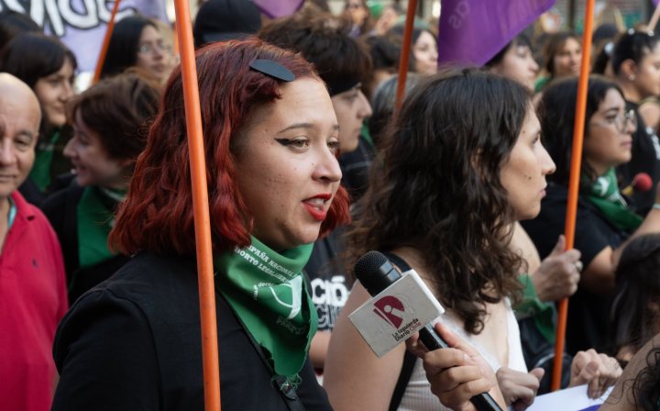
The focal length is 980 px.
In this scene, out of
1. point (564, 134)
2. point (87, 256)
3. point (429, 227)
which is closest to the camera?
point (429, 227)

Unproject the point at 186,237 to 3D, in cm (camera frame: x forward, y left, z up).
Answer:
(189, 28, -6)

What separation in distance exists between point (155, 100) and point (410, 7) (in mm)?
1067

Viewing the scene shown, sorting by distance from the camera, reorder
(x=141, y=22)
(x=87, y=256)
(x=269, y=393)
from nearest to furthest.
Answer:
(x=269, y=393) → (x=87, y=256) → (x=141, y=22)

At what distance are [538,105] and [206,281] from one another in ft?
7.73

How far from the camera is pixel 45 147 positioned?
502 centimetres

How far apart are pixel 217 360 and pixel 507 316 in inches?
52.7

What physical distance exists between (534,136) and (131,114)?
5.48ft

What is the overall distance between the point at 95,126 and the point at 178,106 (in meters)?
1.92

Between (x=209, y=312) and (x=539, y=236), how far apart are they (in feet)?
8.97

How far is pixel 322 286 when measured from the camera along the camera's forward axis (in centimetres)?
328

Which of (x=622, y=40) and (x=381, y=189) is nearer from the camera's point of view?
(x=381, y=189)

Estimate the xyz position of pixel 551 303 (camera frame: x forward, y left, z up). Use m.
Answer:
(3.77, -0.86, -0.38)

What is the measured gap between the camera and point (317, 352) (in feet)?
10.5

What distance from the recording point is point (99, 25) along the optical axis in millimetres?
5855

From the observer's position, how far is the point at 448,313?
256 centimetres

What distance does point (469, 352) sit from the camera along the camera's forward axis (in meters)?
2.11

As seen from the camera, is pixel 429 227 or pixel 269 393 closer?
pixel 269 393

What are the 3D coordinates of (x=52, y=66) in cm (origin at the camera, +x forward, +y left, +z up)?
(499, 142, 71)

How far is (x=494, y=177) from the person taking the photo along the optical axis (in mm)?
2729

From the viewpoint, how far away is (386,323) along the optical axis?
1822 mm

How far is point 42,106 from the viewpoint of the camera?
4934 mm

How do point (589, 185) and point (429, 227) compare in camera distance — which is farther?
point (589, 185)
